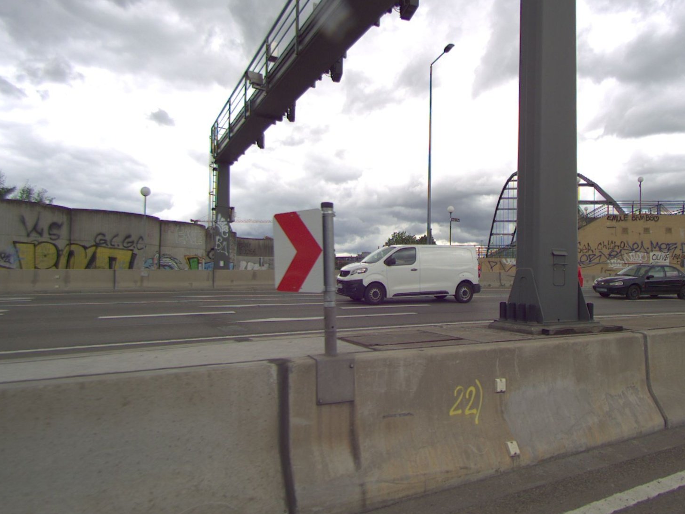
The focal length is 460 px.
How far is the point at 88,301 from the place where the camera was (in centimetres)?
1382

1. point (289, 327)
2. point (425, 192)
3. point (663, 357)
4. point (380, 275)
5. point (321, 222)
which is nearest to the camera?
point (321, 222)

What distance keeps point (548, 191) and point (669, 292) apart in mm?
19926

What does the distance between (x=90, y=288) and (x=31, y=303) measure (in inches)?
171

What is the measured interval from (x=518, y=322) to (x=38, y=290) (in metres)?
17.3

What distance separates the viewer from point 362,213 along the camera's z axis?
2.84 metres

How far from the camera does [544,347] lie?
11.9ft

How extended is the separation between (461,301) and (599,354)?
10832mm

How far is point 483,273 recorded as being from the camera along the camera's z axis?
617 inches

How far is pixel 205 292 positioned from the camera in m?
17.0

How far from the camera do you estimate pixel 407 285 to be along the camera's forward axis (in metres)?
14.8

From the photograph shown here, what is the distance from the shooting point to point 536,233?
4369 millimetres

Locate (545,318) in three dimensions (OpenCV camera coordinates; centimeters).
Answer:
(198, 57, 437)

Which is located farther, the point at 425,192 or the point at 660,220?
the point at 660,220

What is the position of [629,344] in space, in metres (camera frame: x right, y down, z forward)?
(2.67, 0.79, 4.10)

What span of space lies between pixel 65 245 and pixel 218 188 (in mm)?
9169

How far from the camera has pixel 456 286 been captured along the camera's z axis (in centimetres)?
1532

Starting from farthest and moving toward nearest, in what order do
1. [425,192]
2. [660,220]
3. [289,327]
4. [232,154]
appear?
[660,220] > [425,192] > [232,154] > [289,327]

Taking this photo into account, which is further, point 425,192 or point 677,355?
point 425,192

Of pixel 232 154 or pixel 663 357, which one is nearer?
pixel 663 357

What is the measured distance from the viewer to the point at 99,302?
13.6m

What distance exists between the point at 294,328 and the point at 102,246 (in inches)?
742

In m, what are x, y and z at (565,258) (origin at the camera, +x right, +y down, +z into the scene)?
(2.26, 0.01, 4.52)
